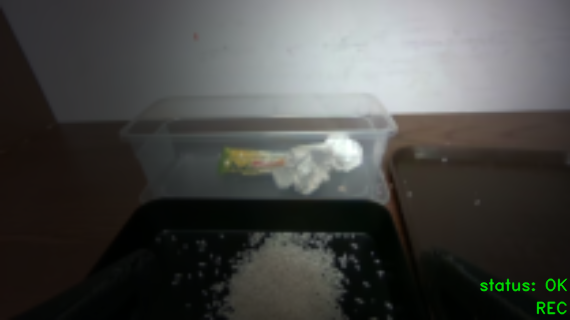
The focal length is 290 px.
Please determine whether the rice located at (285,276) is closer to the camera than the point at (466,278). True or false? false
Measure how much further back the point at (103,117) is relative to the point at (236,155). 29.1 cm farther.
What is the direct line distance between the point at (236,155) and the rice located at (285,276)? 14.4 cm or so.
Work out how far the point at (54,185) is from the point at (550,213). Just about 67.2 cm.
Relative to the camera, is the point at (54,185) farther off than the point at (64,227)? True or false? true
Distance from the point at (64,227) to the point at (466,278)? It comes to 43.3 cm.
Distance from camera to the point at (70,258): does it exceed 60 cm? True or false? false
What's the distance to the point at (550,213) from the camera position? Roughly 33.6 cm from the viewpoint.
